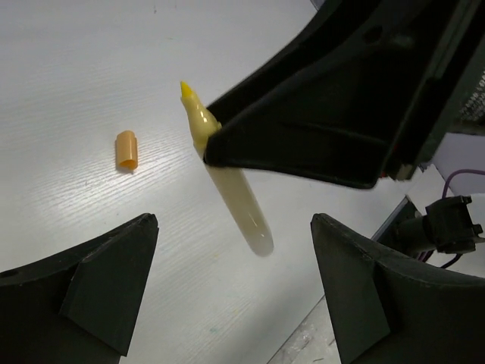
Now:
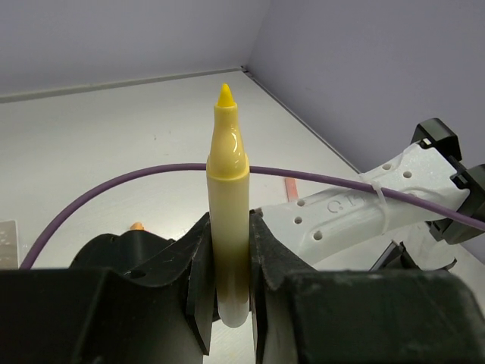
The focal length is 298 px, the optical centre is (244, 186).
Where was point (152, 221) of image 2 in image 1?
[147, 130]
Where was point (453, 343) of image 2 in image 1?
on the gripper
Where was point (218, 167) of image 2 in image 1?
moved
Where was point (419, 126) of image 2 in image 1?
moved
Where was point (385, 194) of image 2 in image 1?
moved
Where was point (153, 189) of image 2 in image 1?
[150, 85]
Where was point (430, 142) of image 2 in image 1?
moved
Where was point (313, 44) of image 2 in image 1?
out of view
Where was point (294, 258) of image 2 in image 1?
on the gripper
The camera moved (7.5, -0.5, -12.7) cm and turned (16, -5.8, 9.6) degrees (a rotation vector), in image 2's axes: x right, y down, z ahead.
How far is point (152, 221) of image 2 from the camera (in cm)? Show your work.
In image 1: (147, 130)
Lens distortion: small
Corrected for the turn = (147, 130) rotated by (-16, 5.8, -9.6) degrees = (179, 228)
Disparity in x = 179 - 152 = 27 px
Pixels from centre = 179 - 244 = -65 px
Depth = (focal length * move right - pixels from centre * move ahead) / disparity = (298 * 7.5 - (-65) * (-12.7)) / 27 = (2235 - 825.5) / 27 = 1409.5 / 27 = 52.2 cm
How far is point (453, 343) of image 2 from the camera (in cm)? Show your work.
In image 1: it moves with the camera, so can't triangulate
Depth by eye ~ 3.1 cm
